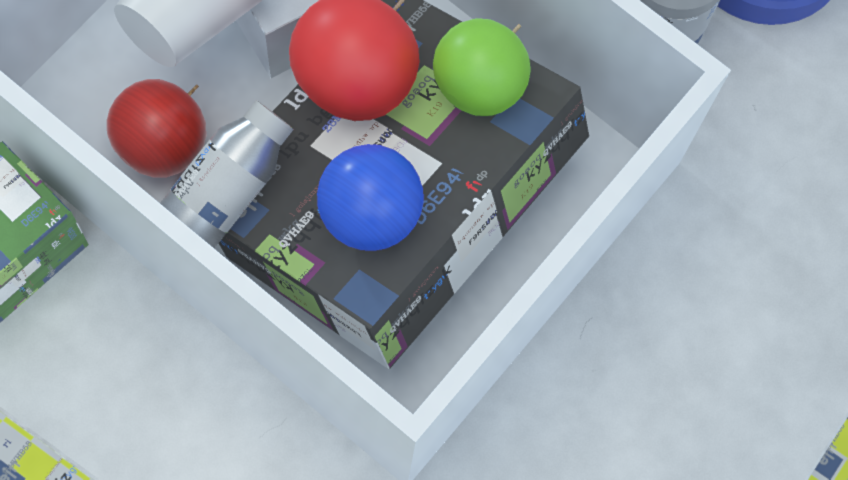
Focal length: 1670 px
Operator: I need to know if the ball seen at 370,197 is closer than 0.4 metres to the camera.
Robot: No.
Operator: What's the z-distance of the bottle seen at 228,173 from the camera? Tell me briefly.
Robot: The depth is 1.037 metres.
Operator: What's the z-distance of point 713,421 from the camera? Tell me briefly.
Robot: 1.130 metres from the camera.
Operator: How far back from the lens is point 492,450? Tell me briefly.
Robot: 1.118 metres from the camera.
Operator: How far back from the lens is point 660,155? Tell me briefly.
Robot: About 1.014 metres from the camera.
